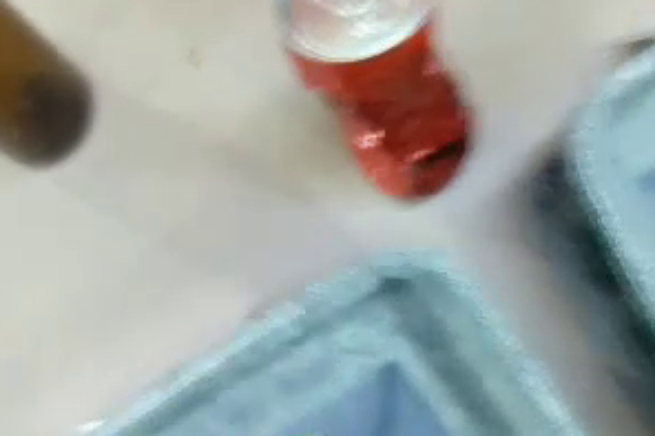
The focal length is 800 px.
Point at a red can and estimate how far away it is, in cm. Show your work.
Pixel: (375, 67)
Endpoints: (312, 90), (437, 47)
Span in pixels = √((437 - 312)² + (90 - 47)²) = 132 px
Real span ≈ 4.3 cm
Distance = focal length × real span / span in pixels = 800 × 4.3 / 132 = 26.1 cm
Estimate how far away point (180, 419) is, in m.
0.325
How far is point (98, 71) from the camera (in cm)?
36.5
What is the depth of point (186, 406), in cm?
30.7
